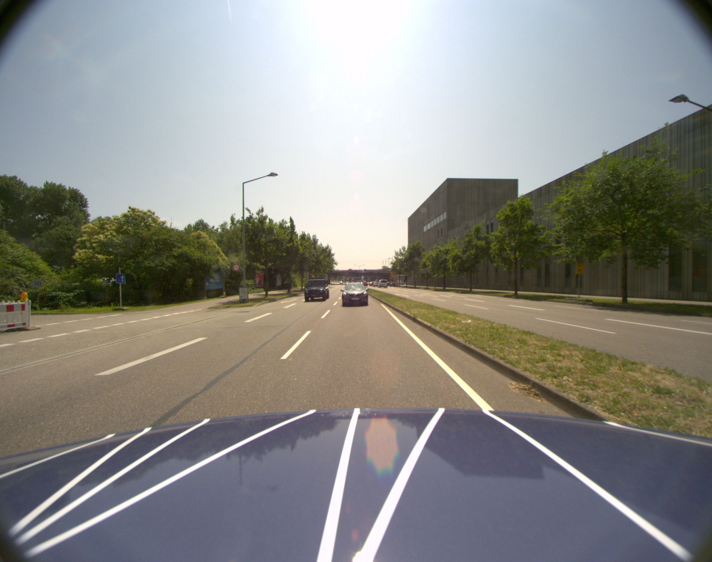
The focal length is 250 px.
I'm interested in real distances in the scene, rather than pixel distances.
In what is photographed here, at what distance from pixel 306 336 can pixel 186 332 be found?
4.86 m

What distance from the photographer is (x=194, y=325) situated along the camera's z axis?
10.8 m

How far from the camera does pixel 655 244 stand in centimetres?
1623

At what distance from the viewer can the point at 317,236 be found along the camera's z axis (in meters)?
55.8

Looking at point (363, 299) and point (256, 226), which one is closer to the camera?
point (363, 299)

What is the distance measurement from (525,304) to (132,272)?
29806 mm

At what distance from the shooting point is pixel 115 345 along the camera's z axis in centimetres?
739

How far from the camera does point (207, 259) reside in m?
24.0

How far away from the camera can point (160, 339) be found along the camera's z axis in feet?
26.8

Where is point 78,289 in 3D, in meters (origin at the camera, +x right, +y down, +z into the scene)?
(-20.63, 0.40, 18.50)

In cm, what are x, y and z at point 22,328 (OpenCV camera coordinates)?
(-1240, 164, 927)

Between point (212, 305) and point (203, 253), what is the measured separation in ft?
29.2

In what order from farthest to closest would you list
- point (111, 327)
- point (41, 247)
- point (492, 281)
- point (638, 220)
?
point (41, 247) → point (492, 281) → point (638, 220) → point (111, 327)

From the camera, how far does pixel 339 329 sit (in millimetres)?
8860

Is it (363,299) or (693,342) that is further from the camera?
(363,299)

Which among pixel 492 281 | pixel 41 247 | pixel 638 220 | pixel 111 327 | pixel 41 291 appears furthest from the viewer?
pixel 41 247

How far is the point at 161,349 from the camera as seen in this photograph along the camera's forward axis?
6832 mm

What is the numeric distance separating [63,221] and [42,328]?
289 ft

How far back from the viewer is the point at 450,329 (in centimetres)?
736

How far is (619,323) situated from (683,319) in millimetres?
5068

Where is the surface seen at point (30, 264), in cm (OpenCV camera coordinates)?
(-3124, -187, 2386)

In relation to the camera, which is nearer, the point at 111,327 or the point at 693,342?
the point at 693,342

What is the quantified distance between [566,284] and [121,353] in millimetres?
36939
